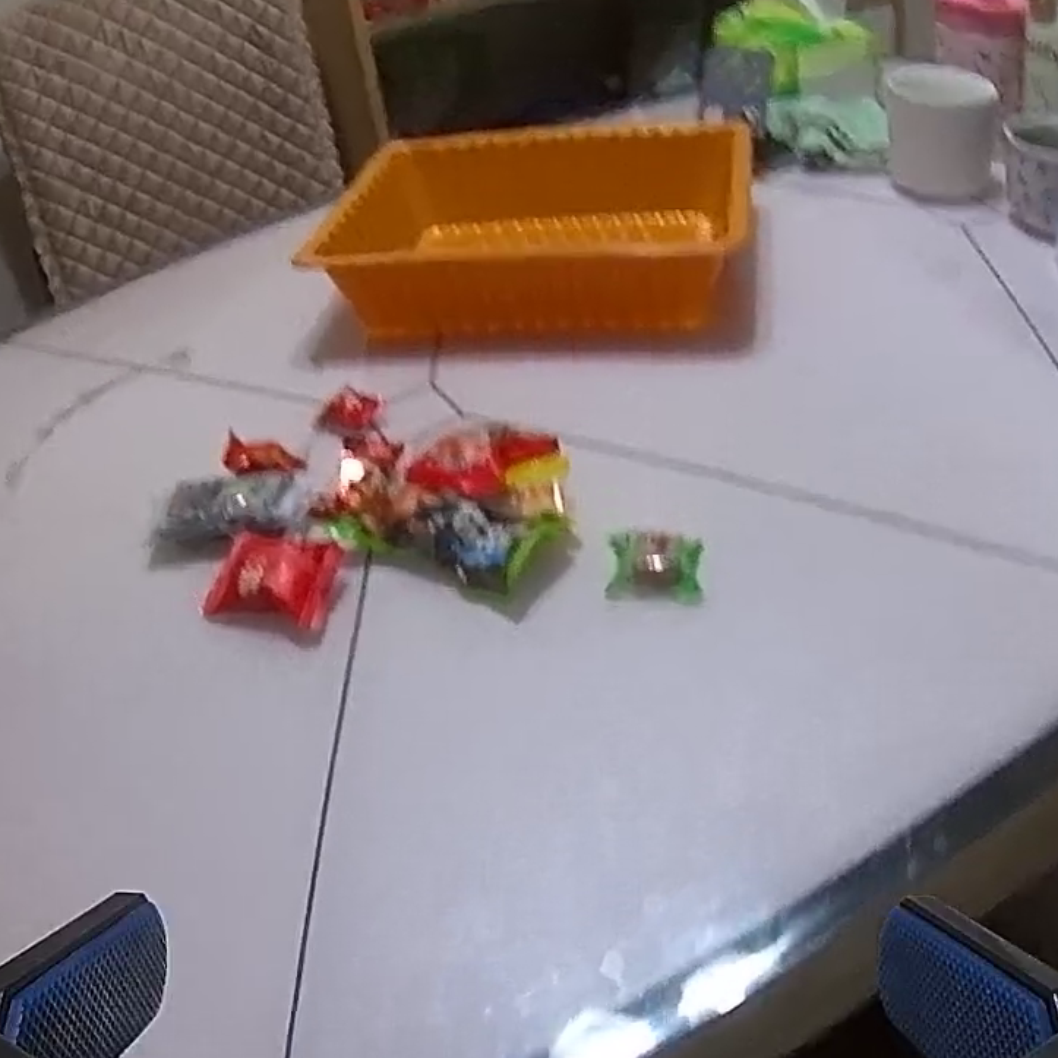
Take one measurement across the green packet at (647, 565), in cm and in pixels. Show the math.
Physical size ≈ 4.0 cm
Endpoints: (612, 564), (700, 569)
Apparent size = √((700 - 612)² + (569 - 564)²) = 88 px
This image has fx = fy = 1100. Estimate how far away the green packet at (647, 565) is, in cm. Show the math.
Distance from the camera = focal length · physical size / apparent size = 1100 · 4.0 / 88 = 50.0 cm
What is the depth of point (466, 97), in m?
1.640
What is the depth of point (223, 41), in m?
1.250
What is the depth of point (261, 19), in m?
1.251
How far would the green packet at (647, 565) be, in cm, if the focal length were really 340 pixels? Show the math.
Distance from the camera = focal length · physical size / apparent size = 340 · 4.0 / 88 = 15.5 cm
